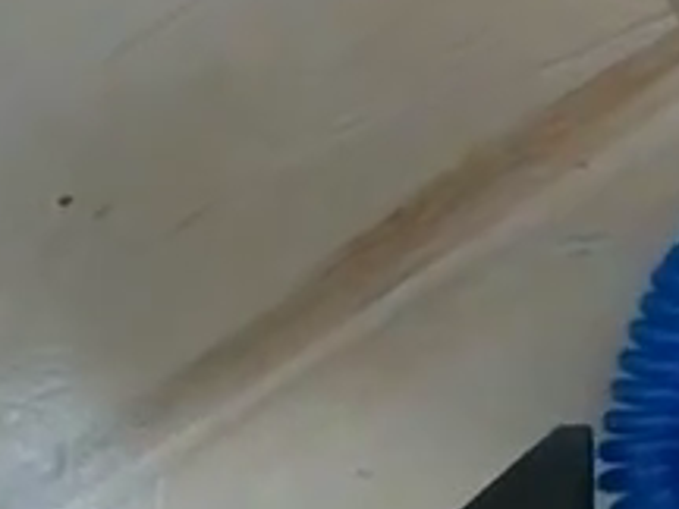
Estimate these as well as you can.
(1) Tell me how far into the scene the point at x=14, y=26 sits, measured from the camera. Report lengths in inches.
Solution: 4.0
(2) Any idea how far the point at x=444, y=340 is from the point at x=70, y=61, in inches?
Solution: 1.7
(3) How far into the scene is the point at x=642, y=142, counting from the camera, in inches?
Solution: 3.8
